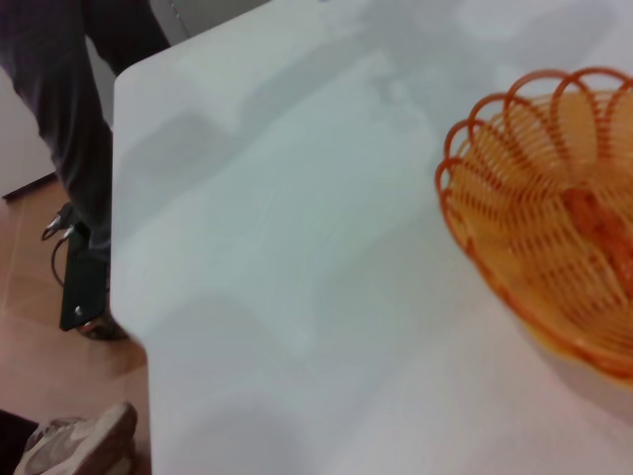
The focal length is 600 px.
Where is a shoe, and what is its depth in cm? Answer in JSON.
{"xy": [69, 445], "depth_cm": 106.6}
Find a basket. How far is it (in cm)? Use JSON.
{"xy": [535, 187], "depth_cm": 31.3}
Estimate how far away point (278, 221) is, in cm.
40.7
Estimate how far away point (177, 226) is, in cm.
43.7
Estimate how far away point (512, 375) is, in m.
0.28
